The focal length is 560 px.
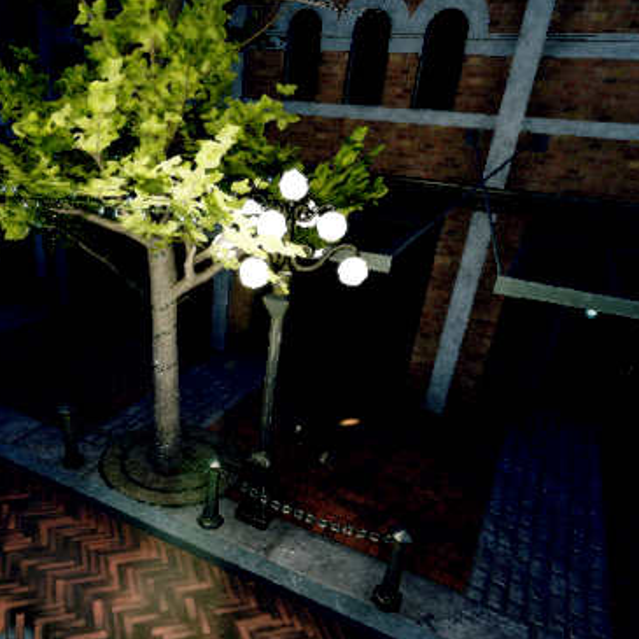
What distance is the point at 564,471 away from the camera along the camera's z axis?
319 inches

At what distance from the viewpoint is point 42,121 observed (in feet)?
15.1

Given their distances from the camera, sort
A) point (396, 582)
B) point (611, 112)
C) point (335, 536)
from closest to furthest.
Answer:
point (396, 582) → point (335, 536) → point (611, 112)

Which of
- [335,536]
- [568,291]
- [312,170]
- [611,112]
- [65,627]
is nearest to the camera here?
[65,627]

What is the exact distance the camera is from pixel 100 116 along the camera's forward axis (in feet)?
12.5

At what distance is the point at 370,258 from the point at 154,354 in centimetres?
257

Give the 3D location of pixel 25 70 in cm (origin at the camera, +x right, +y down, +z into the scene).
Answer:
(-228, -190, 425)

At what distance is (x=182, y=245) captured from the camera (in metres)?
10.6

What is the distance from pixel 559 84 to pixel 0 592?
852 centimetres

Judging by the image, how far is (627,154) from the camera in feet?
25.5

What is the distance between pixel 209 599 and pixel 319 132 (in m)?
6.77

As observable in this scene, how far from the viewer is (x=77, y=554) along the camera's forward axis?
17.3 ft

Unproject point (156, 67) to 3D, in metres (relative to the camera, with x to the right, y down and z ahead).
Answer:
(-1.27, -1.89, 4.37)

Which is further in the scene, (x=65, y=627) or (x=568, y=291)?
(x=568, y=291)

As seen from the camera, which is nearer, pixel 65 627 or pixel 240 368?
pixel 65 627

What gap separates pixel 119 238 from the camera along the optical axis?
36.3 feet

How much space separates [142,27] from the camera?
4.13m

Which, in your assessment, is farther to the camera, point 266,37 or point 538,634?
point 266,37

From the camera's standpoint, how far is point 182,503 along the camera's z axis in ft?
20.0

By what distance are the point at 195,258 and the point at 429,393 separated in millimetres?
5264

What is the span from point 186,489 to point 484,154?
19.3 feet

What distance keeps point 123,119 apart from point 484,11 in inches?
221

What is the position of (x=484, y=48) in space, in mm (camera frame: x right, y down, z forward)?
(1945, -3321, 7960)
